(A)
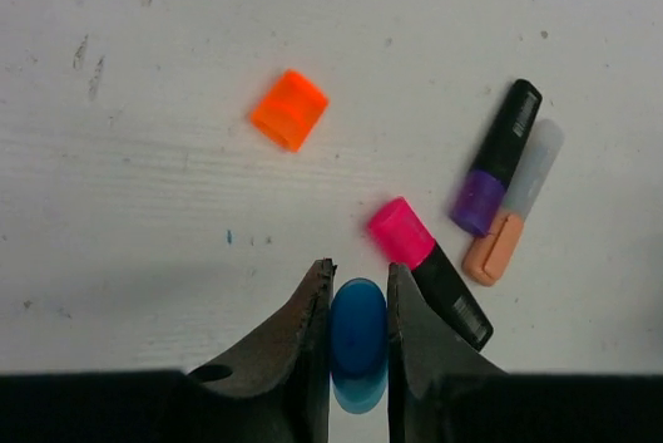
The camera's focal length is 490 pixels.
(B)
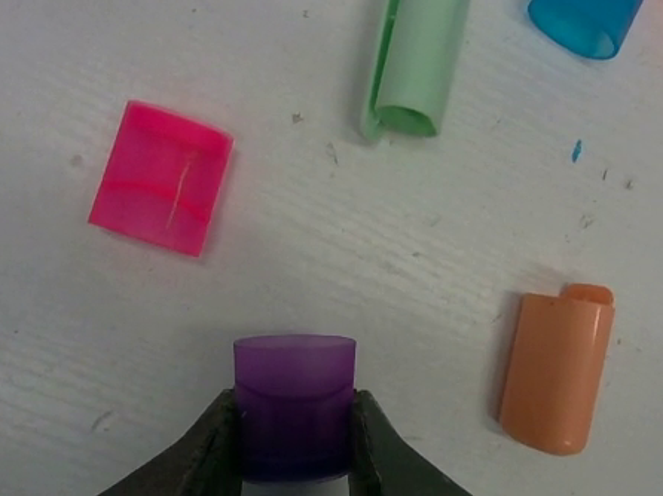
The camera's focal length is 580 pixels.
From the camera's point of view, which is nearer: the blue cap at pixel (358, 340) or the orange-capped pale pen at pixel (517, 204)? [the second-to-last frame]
For the blue cap at pixel (358, 340) versus the orange-capped pale pen at pixel (517, 204), closer to the camera is the blue cap.

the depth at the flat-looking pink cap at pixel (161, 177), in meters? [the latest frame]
Seen from the camera, the flat-looking pink cap at pixel (161, 177) lies at a depth of 0.133 m.

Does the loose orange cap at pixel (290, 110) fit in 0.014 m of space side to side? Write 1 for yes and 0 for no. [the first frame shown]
0

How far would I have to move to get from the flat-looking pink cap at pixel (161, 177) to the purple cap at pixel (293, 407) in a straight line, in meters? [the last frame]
As the crow flies, the flat-looking pink cap at pixel (161, 177) to the purple cap at pixel (293, 407) is 0.061 m.

